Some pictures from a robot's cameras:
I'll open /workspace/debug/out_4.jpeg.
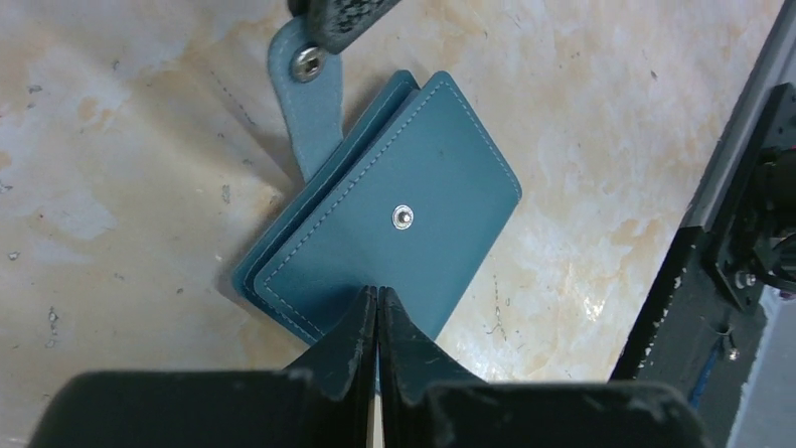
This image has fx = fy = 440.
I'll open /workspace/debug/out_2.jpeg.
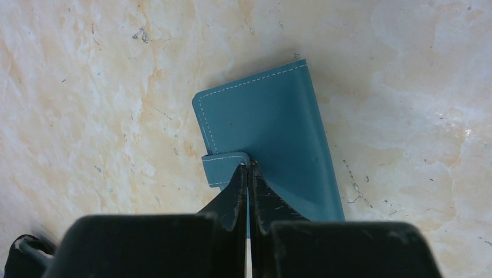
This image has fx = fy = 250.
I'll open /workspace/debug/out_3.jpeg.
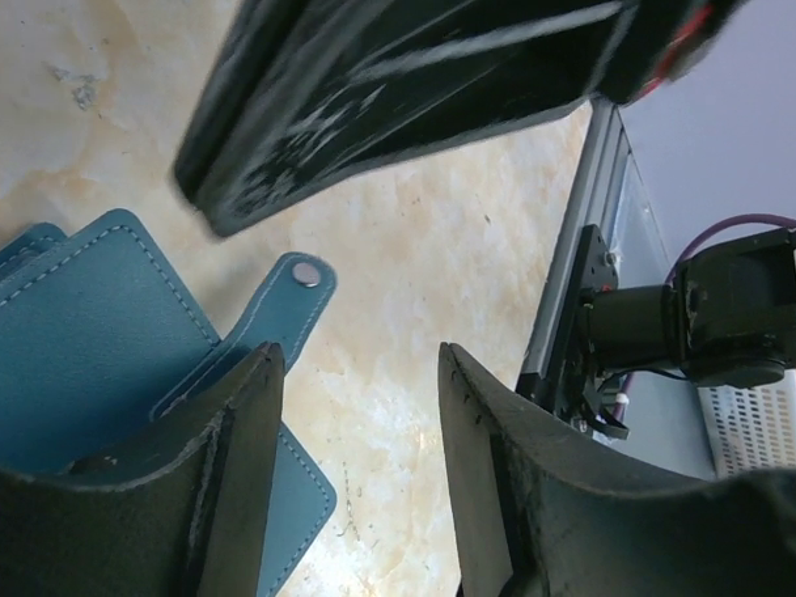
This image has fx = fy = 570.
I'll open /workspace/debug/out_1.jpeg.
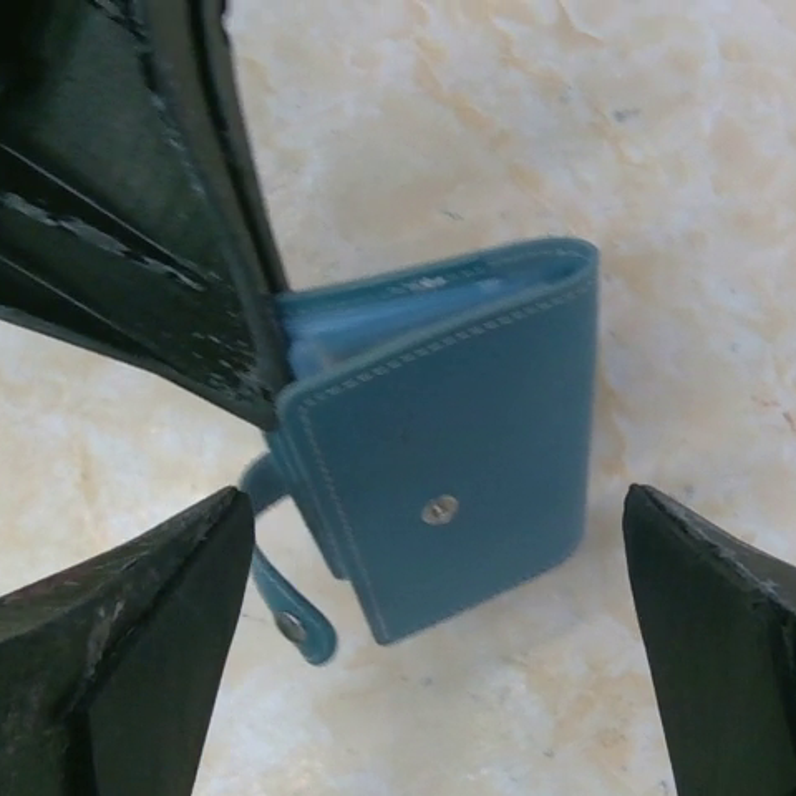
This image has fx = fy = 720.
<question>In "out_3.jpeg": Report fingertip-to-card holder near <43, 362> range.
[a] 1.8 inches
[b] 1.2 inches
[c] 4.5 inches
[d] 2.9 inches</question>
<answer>[d] 2.9 inches</answer>
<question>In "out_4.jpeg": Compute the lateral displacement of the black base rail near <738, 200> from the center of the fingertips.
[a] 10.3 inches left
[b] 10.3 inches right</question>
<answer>[b] 10.3 inches right</answer>
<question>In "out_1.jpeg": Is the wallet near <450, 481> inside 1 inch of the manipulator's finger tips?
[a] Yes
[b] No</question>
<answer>[a] Yes</answer>
